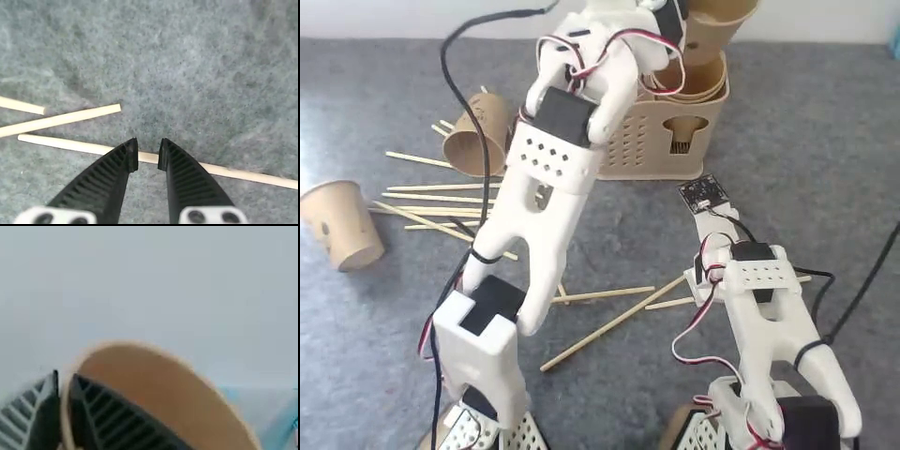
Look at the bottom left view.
| the point at <246, 371> observed depth | 637 mm |
| the point at <206, 283> depth value | 496 mm |
| distance camera to the point at <100, 235> | 391 mm |
| closer to viewer the point at <287, 405> vs the point at <73, 247> | the point at <73, 247> |
| additional distance the point at <197, 328> beyond the point at <48, 279> | 142 mm |
| line length the point at <73, 247> to the point at <246, 371> | 339 mm |
| the point at <48, 279>–the point at <287, 405> distance | 452 mm |
